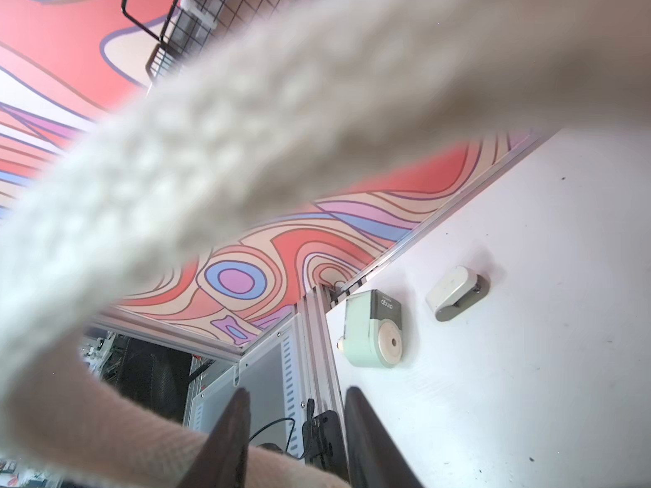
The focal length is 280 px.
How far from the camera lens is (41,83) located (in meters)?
0.273

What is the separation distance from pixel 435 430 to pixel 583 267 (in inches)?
8.24

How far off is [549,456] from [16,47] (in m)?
0.608

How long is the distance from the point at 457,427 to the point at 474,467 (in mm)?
31

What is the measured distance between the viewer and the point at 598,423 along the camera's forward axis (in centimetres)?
24.2

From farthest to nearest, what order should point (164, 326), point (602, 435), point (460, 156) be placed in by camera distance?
point (164, 326) > point (460, 156) > point (602, 435)

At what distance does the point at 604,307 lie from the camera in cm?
26.9

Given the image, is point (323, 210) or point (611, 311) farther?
point (323, 210)

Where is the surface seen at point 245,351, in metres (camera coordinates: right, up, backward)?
(-0.195, -0.240, -0.655)

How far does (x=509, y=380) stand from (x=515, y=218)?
0.559 feet

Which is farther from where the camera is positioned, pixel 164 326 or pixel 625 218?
pixel 164 326

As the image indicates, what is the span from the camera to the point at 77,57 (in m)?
0.268

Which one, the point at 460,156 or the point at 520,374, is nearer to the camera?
the point at 520,374

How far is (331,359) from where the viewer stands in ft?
1.493

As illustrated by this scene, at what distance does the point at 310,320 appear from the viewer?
0.529 metres

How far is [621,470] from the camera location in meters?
0.226

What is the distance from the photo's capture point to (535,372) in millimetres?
281

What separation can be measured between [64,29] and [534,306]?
0.537 meters

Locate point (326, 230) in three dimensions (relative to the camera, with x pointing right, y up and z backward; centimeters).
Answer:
(-0.2, 2.1, -47.6)

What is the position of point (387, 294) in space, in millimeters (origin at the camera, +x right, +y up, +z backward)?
(90, -71, -435)

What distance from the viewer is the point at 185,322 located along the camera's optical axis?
1.853ft

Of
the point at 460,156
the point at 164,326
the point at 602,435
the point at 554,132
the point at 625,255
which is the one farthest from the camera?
the point at 164,326

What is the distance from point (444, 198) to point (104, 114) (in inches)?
18.98
